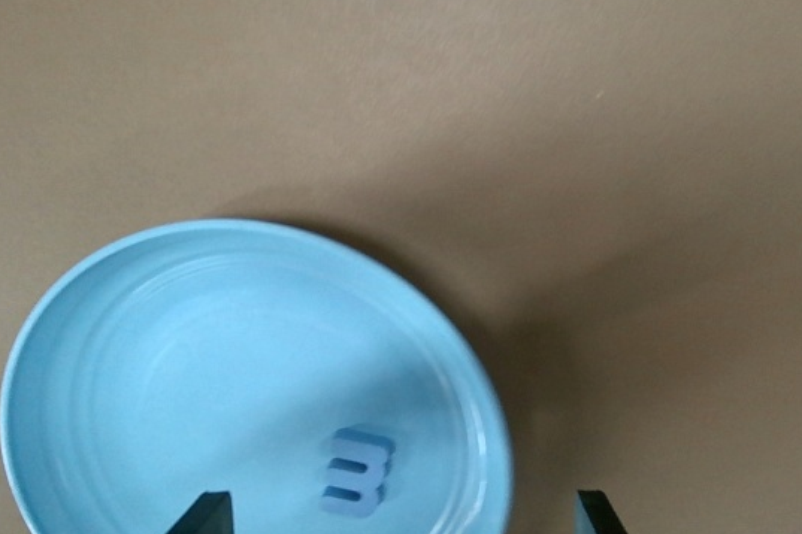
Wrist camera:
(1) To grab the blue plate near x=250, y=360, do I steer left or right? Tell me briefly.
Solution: It's left for the blue plate near x=250, y=360.
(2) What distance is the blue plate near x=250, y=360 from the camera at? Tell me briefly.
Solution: Maybe 0.227 meters.
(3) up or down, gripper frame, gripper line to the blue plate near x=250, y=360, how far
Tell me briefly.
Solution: 0.027 meters up.
